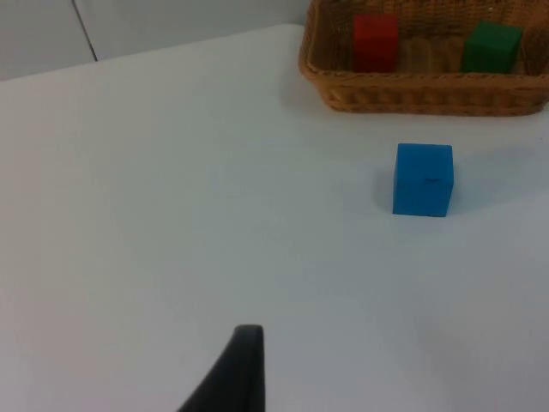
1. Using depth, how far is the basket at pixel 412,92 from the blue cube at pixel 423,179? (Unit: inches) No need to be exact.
It's about 5 in.
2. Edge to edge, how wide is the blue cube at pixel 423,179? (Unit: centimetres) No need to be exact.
I'd put it at 5 cm.
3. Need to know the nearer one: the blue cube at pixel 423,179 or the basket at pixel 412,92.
The blue cube, it seems.
